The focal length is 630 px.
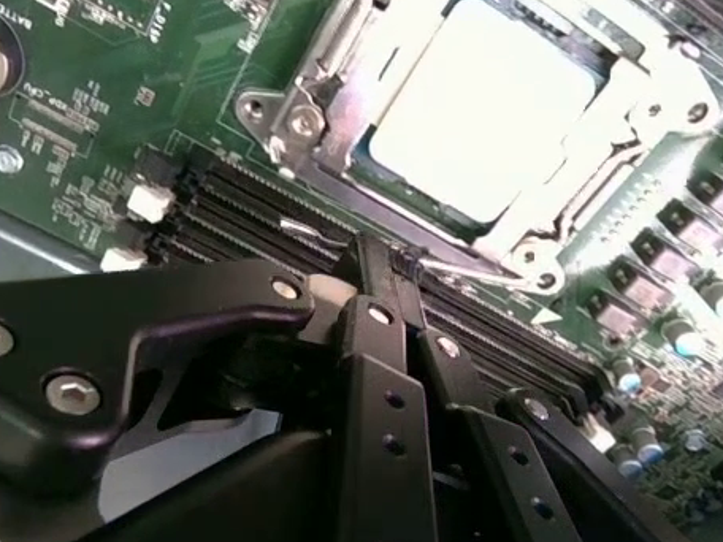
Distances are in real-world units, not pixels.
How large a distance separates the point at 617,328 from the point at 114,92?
5.97 inches

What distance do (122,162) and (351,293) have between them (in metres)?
0.08

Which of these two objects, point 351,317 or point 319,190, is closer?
point 351,317

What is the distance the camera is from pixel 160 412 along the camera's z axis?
3.71 inches

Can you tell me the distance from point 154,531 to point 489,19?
0.12 m

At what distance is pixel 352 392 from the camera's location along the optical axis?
0.09 m

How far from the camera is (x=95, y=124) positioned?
16.2 centimetres

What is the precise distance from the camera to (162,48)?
15.3 cm

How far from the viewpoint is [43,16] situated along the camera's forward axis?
15.0 centimetres

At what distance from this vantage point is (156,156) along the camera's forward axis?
14.7 cm

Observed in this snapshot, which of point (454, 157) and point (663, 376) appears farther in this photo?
point (663, 376)

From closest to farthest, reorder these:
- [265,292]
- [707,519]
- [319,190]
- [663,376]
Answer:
[265,292] < [319,190] < [663,376] < [707,519]

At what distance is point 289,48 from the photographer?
153 mm

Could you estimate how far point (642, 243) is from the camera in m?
0.18

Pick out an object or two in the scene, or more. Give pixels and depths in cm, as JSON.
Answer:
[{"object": "cpu cover", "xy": [568, 194], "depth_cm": 16.5}]

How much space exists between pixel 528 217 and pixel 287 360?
87 millimetres

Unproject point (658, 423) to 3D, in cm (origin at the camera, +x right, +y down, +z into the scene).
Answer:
(9.9, 5.1, 21.0)

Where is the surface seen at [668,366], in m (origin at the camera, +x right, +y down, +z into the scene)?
(0.096, 0.030, 0.198)
